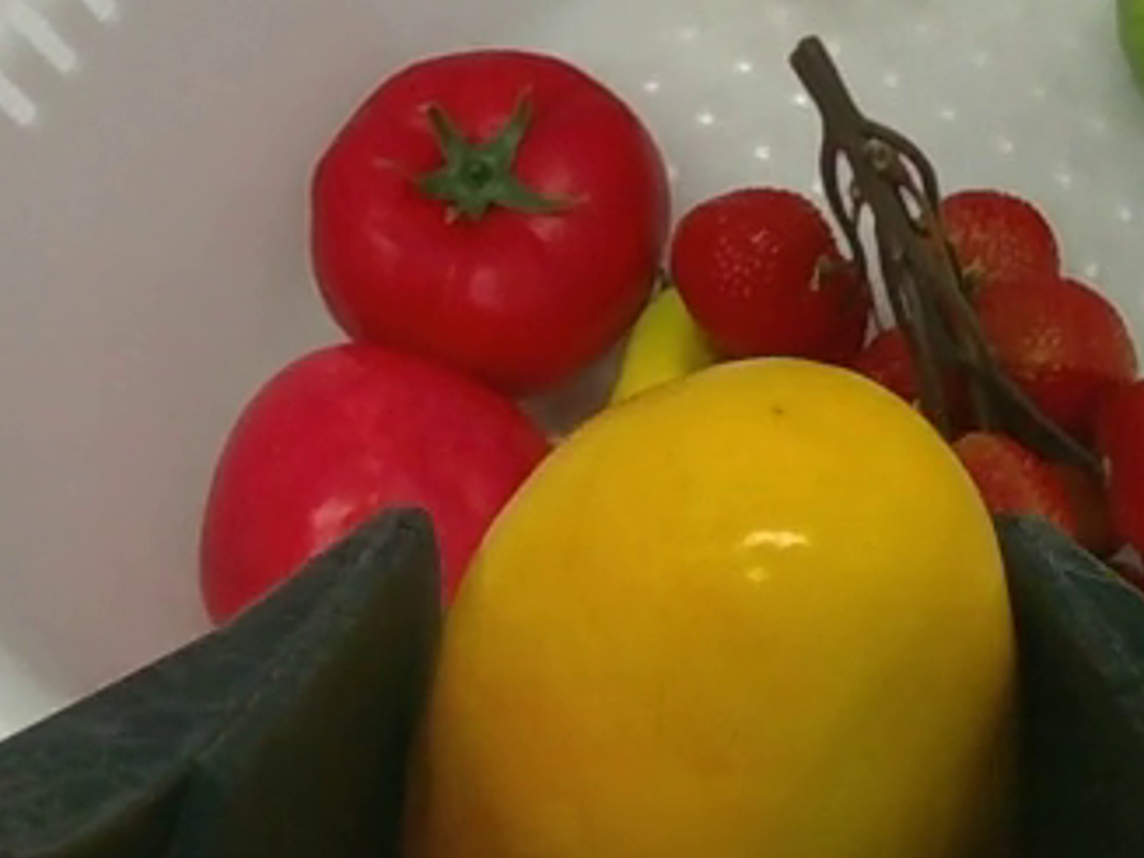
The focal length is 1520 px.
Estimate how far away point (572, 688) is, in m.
0.107
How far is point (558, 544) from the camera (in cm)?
11.3
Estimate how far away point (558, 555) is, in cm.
11.2
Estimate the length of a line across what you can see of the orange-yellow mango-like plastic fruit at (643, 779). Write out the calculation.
Actual size ≈ 4.5 cm
Edges: (416, 768), (1013, 797)
Size in the image = √((1013 - 416)² + (797 - 768)²) = 598 px
